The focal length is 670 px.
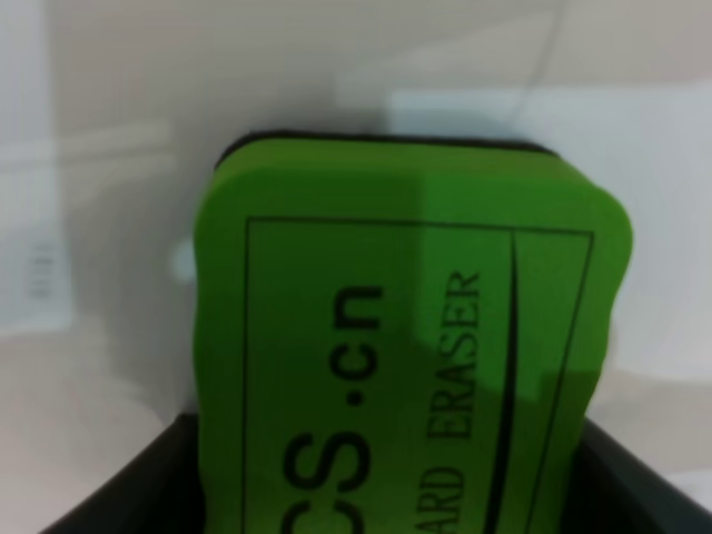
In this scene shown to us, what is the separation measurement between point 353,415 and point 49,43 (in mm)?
61

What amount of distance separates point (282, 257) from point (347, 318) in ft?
0.039

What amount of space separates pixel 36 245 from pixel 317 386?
0.045 metres

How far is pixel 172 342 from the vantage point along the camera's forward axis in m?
0.106

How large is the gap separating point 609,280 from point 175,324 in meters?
0.063

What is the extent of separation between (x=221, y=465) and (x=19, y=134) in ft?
0.169

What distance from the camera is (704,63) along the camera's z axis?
0.094m

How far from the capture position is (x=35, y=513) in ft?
0.391

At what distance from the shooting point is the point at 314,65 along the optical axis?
8.8cm

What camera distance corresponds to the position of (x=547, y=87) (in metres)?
0.093

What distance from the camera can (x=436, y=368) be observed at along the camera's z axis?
90 mm

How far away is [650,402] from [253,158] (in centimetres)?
8.7

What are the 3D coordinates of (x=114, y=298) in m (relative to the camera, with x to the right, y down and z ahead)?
(-0.036, 0.005, 0.102)

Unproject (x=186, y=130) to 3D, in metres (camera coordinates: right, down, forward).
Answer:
(-0.023, -0.018, 0.091)

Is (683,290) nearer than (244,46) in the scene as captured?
No

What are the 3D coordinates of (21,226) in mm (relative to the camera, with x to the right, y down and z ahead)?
(-46, -5, 95)

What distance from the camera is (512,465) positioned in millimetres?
97

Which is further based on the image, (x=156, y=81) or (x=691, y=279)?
(x=691, y=279)

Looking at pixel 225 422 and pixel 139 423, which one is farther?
pixel 139 423

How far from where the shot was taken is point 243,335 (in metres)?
0.086

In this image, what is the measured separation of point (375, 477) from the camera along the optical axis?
95mm
